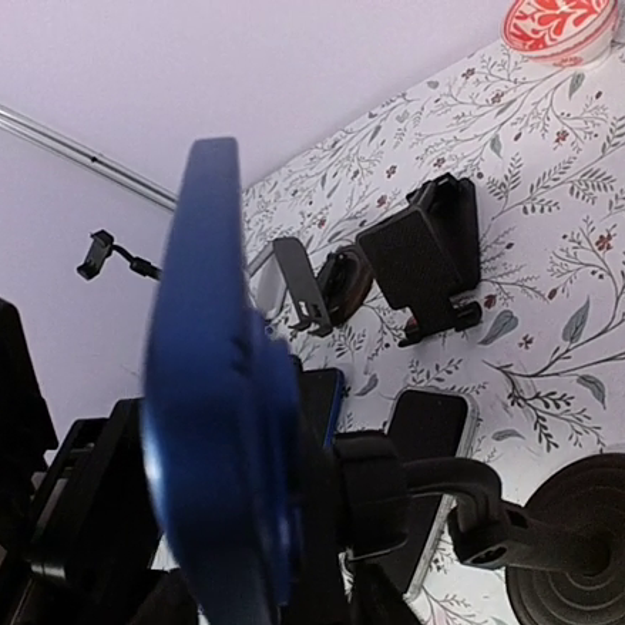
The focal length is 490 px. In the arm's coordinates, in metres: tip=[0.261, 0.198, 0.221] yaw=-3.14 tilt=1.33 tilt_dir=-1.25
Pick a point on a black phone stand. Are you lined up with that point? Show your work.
Black phone stand: at (422, 252)
Going straight down, the gripper lands at: (589, 598)
Gap right in the image ~ -0.015 m
Gap up in the image ~ 0.246 m
Image right, in the arm's axes = (cos(yaw), sin(yaw)) = (cos(-3.14), sin(-3.14)) = (-1.000, -0.002)
Image up, in the arm's axes = (-sin(yaw), cos(yaw)) = (0.002, -1.000)
Move = gap right * image right + gap up * image up = -0.015 * (-1.000, -0.002) + 0.246 * (0.002, -1.000) = (0.015, -0.246) m
Goal = tip + move = (0.261, 0.198) + (0.015, -0.246) = (0.276, -0.048) m
Length of the move = sqrt(0.015**2 + (-0.246)**2) = 0.246 m
Lined up (within 0.02 m)? 0.246 >= 0.02, so no
